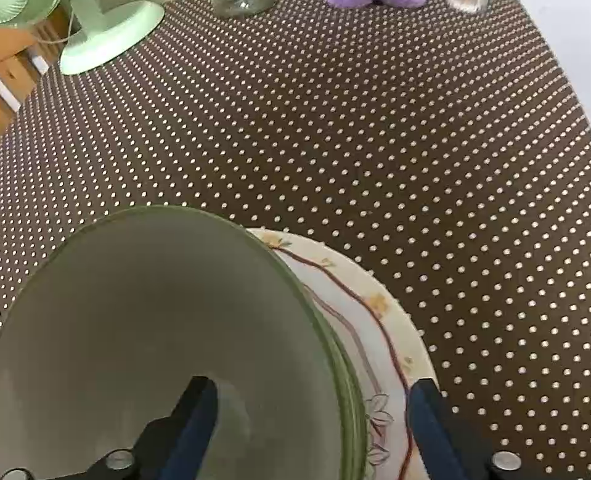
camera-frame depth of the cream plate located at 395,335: 161 millimeters
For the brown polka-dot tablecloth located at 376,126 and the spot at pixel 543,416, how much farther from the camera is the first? 118 millimeters
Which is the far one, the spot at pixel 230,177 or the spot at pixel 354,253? the spot at pixel 230,177
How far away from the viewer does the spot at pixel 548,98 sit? 284 millimeters
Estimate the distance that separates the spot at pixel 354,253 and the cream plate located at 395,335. 79 millimeters
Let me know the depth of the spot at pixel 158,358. 128 millimeters
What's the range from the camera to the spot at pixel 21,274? 272 millimeters
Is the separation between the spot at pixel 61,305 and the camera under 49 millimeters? no
